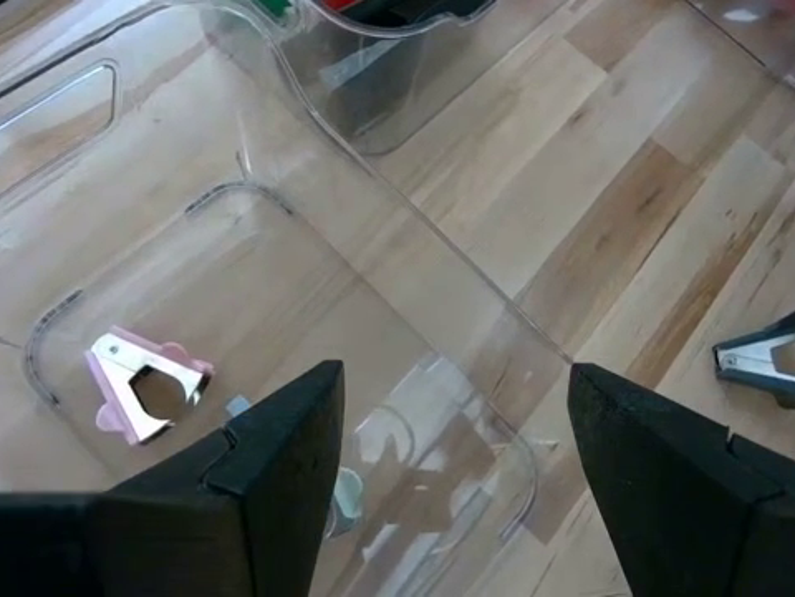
| the pink staple remover lateral position vs fingertips | Left: 5.6 inches. |
| the pink staple remover z-depth | 9.6 inches. |
